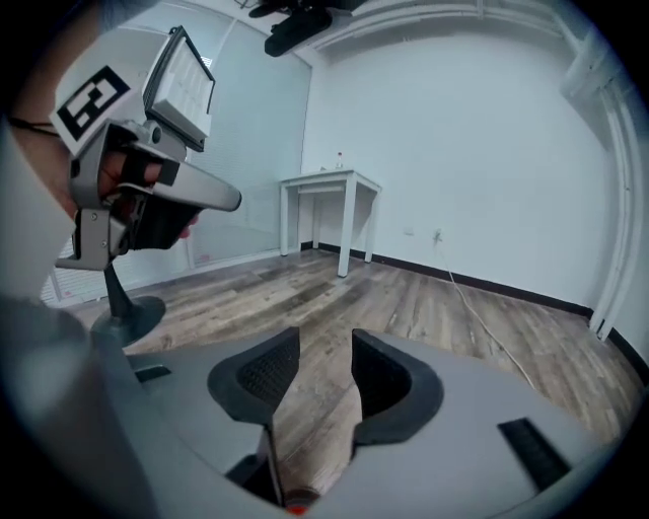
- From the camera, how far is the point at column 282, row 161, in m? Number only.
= 1.40
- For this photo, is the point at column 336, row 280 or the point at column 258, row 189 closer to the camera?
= point at column 336, row 280
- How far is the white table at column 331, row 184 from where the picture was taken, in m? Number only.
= 1.15
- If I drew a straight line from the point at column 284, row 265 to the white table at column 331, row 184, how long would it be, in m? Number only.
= 0.79
